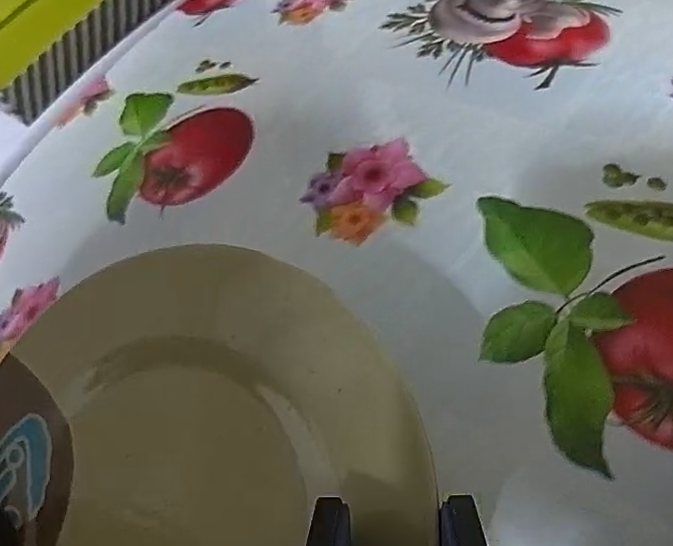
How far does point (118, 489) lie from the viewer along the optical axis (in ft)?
0.497

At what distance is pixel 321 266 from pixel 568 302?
95 mm

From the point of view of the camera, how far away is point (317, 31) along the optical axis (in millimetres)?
337

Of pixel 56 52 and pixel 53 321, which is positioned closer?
pixel 53 321

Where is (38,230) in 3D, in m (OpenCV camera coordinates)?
(-0.170, -0.028, 0.322)

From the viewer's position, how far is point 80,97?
1.258 feet

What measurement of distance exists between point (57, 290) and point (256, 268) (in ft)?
0.589

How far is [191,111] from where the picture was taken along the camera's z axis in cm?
32.9

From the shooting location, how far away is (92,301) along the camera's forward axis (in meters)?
0.168

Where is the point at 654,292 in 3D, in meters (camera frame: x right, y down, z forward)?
(0.108, 0.004, 0.189)

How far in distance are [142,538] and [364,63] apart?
24.8 centimetres

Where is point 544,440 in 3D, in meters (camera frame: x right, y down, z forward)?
(0.063, 0.050, 0.174)

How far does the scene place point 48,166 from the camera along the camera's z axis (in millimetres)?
351

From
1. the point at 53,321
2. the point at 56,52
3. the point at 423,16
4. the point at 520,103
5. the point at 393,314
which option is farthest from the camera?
the point at 56,52

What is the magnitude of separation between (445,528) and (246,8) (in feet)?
1.204

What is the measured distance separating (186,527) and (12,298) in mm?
215

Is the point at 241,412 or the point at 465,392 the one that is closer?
the point at 241,412

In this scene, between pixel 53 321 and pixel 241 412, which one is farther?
pixel 53 321

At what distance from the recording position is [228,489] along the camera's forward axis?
141mm

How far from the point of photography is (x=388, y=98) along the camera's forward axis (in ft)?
0.927

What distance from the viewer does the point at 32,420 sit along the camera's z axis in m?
0.164

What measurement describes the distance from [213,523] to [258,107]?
0.743ft

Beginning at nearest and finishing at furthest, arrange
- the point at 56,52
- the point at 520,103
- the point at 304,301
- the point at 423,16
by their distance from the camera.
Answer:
the point at 304,301
the point at 520,103
the point at 423,16
the point at 56,52
